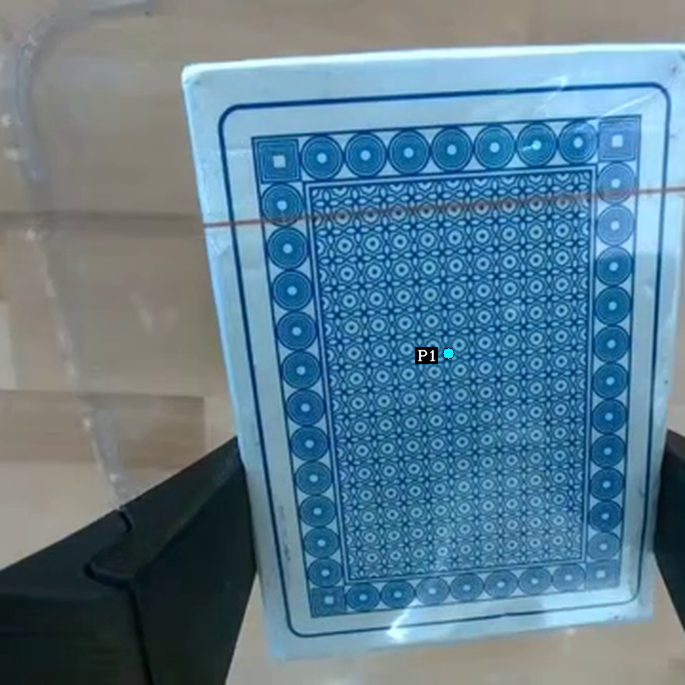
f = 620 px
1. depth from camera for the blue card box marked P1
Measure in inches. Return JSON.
{"answer_in": 3.3}
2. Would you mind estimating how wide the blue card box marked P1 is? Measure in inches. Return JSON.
{"answer_in": 2.4}
